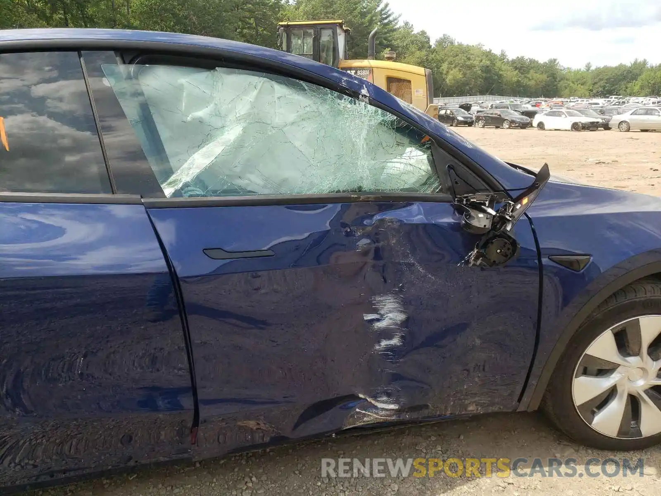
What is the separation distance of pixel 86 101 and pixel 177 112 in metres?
0.29

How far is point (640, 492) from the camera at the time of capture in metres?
2.05

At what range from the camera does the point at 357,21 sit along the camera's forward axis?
58469 millimetres

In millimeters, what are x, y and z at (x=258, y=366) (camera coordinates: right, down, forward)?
(-247, 407, 1717)

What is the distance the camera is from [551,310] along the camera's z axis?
1945mm

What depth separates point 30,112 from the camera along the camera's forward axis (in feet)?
5.32

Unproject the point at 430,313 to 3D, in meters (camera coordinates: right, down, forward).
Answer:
(0.37, 0.24, 1.84)

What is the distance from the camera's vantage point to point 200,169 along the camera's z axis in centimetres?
176

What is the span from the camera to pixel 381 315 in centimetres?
180

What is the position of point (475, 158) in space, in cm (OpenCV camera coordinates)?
(57, -35, 195)

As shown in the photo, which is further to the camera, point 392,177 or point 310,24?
point 310,24

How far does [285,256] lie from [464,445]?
52.8 inches

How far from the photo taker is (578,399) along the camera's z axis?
2113mm

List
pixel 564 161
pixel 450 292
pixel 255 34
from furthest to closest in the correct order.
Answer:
pixel 255 34 > pixel 564 161 > pixel 450 292

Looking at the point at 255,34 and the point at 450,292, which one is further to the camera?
the point at 255,34

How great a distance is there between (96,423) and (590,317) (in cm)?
189

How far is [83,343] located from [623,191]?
7.59 ft

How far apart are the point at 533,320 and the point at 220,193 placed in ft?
4.21

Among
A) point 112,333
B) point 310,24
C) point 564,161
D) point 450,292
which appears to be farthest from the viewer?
point 564,161

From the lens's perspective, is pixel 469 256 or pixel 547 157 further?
pixel 547 157

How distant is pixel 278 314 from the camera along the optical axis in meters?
1.69

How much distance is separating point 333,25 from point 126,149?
10.3m

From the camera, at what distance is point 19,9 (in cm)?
2070
